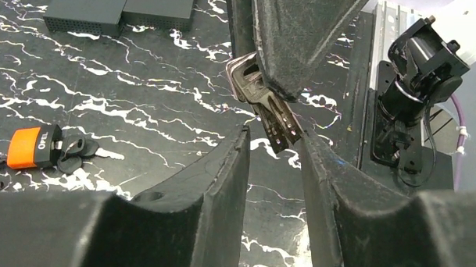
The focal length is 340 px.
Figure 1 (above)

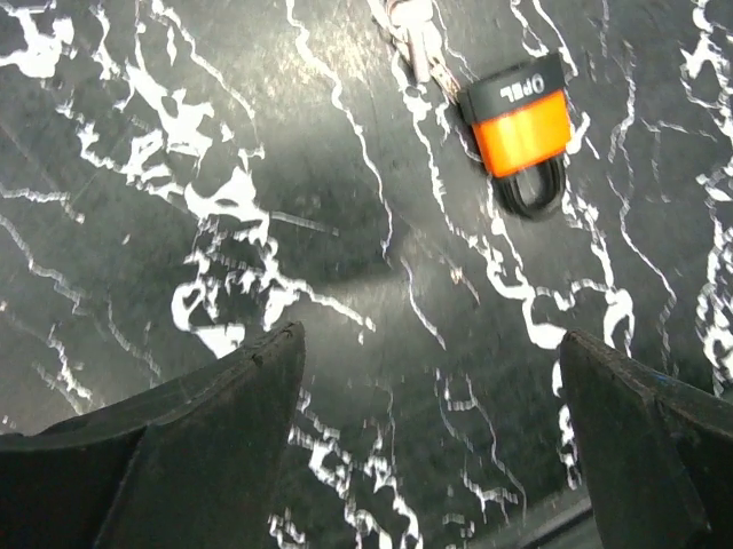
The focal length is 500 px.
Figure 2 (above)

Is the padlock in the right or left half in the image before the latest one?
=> Left
